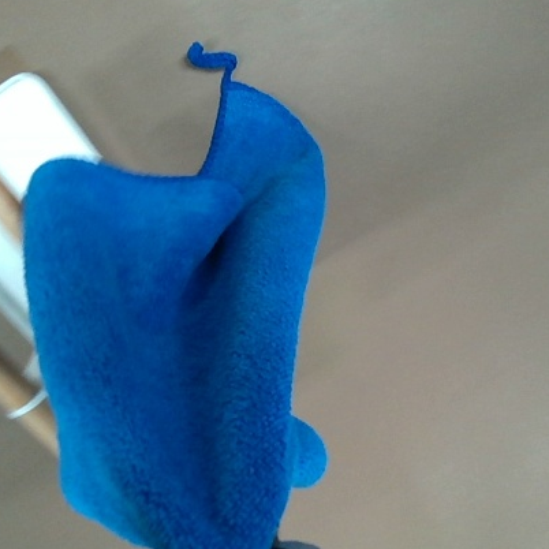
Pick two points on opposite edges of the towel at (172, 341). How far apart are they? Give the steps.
True size: about 6.7 cm
Endpoints: (36, 342), (298, 341)
Apparent size = sqrt((298 - 36)^2 + (342 - 341)^2) = 262 px
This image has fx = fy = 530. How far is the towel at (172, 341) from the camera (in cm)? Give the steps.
Distance from the camera = focal length * true size / apparent size = 530 * 6.7 / 262 = 13.6 cm
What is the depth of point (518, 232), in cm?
39.6
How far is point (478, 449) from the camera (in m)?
0.466
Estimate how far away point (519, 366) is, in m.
0.442
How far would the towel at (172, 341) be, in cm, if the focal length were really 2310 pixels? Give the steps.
Distance from the camera = focal length * true size / apparent size = 2310 * 6.7 / 262 = 59.1 cm
